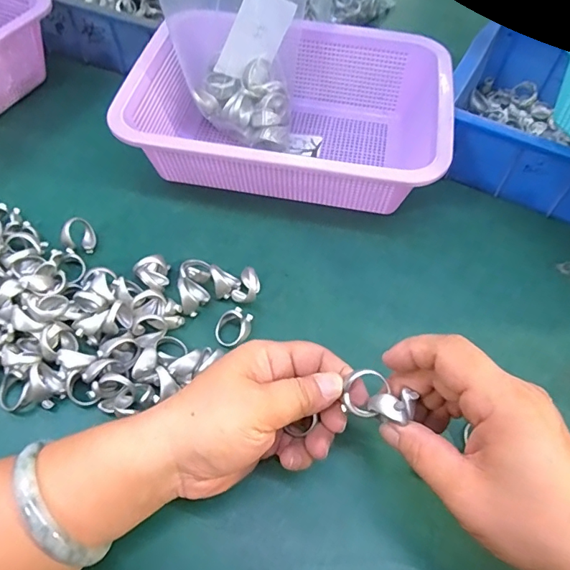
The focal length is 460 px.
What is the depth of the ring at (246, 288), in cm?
34.2
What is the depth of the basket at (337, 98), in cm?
41.0
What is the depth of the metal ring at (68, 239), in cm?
36.8
